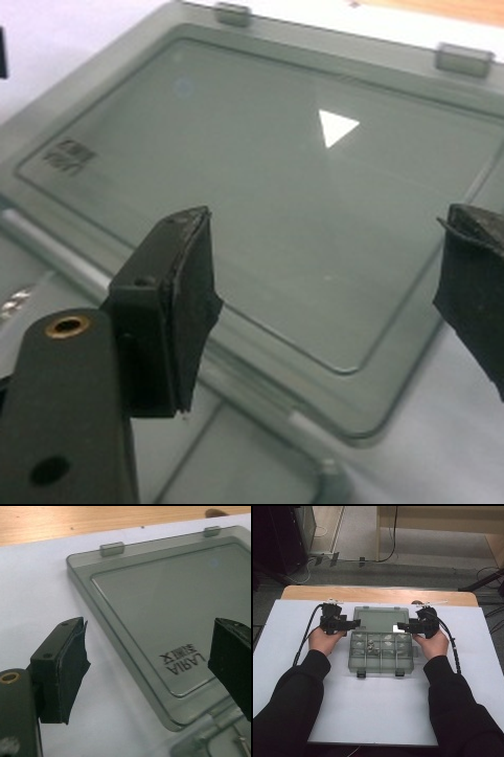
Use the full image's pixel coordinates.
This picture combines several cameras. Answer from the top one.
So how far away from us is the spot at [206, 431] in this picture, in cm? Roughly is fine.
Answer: 14 centimeters
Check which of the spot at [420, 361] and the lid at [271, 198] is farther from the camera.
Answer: the lid at [271, 198]
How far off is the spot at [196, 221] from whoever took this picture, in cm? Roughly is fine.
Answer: 9 centimeters
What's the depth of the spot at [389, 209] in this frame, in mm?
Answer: 155 millimeters
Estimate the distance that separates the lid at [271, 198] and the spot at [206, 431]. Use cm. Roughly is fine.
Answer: 9 centimeters
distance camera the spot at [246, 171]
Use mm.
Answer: 187 millimeters
